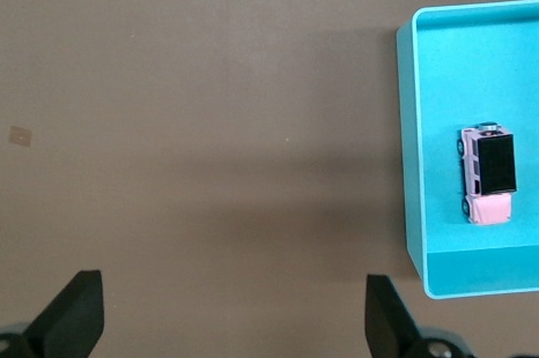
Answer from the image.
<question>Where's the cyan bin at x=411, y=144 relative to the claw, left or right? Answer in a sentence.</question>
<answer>To grasp the cyan bin at x=411, y=144, the jaws have to slide right.</answer>
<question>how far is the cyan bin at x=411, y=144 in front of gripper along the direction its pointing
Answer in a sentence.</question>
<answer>Ignoring sideways offset, the cyan bin at x=411, y=144 is ahead of the fingertips along the approach axis by 359 mm.</answer>
